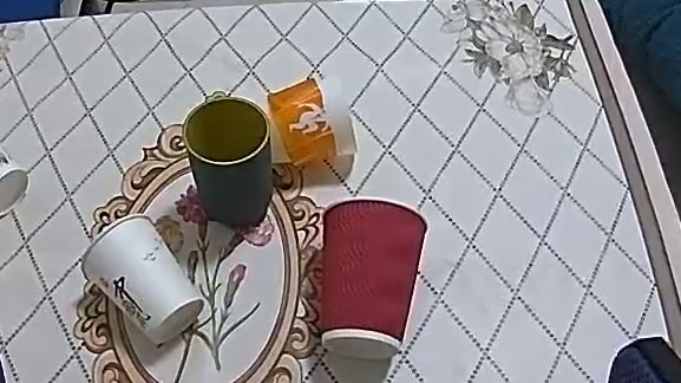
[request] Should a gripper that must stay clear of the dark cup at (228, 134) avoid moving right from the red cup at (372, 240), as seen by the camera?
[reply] no
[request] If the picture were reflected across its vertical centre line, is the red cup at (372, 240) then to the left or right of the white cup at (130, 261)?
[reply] left
